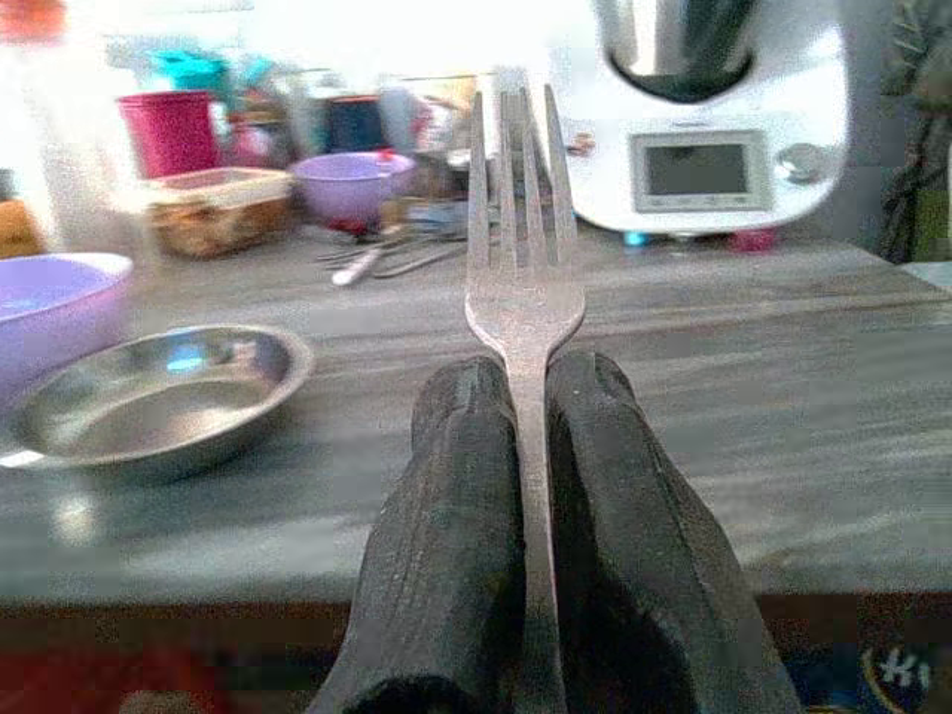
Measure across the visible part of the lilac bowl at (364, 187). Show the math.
Physical span ~ 11.7 cm
Endpoints: (302, 187), (408, 187)
Apparent span = 408 - 302 = 106 px
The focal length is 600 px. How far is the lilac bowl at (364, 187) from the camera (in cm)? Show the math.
Distance = focal length * physical span / apparent span = 600 * 11.7 / 106 = 66.2 cm
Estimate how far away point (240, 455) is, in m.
0.288
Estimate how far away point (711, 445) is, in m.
0.279
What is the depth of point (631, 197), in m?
0.557
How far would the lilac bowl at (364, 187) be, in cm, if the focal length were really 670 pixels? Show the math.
Distance = focal length * physical span / apparent span = 670 * 11.7 / 106 = 74.0 cm
